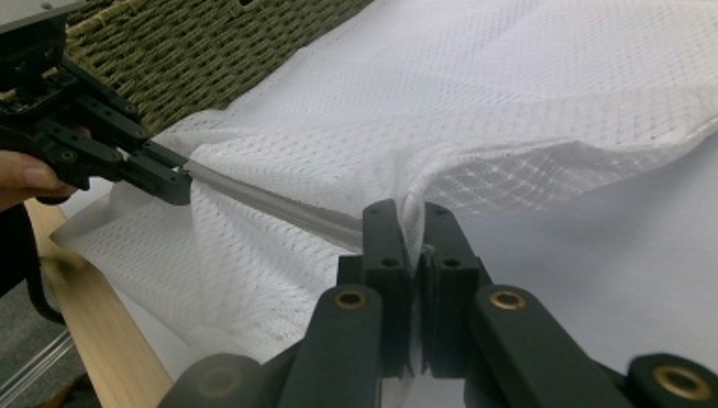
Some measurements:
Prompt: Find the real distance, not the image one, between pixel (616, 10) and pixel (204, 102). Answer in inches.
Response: 14.3 in

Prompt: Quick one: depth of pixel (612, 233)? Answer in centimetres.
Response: 18.0 cm

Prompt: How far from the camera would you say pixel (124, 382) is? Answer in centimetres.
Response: 24.0 cm

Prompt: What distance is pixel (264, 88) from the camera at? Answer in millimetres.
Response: 415 mm

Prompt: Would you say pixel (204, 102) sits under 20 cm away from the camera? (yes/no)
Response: no

